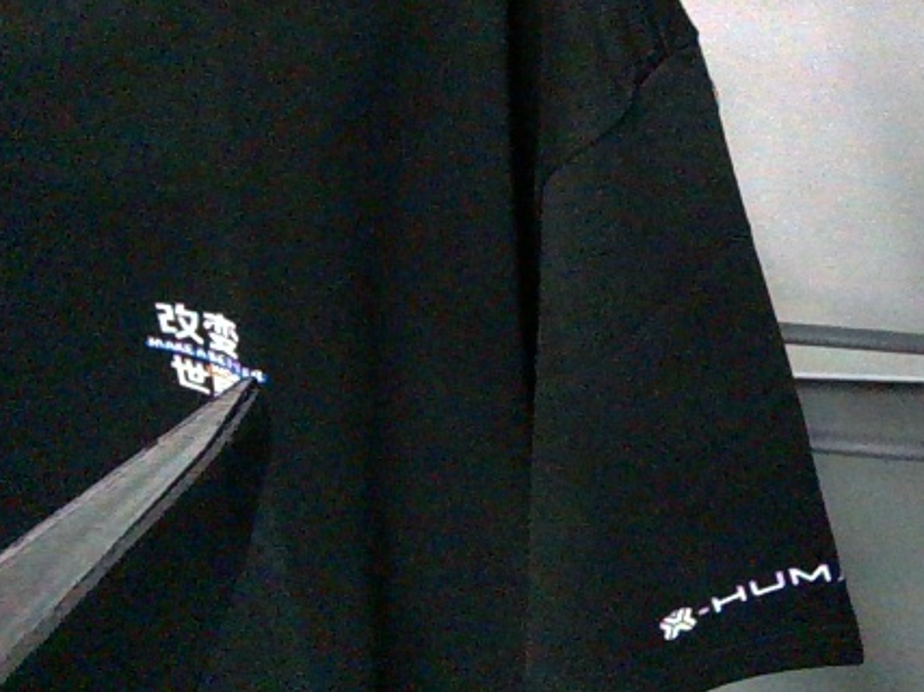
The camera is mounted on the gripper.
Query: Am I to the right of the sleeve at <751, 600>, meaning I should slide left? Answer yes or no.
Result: No.
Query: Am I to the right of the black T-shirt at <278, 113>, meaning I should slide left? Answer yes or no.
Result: Yes.
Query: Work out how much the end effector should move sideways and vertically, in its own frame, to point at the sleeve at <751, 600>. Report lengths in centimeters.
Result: The alignment correction needed for the sleeve at <751, 600> in the gripper's frame is 6.3 cm to the right and 17.1 cm down.
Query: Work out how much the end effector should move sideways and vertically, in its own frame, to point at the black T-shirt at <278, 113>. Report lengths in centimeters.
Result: It's 8.4 cm to the left and 2.1 cm down in the gripper's frame.
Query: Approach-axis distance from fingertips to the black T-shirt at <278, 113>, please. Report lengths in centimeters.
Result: About 16.3 cm along the axis.
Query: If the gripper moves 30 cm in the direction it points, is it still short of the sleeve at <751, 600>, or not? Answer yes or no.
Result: No.
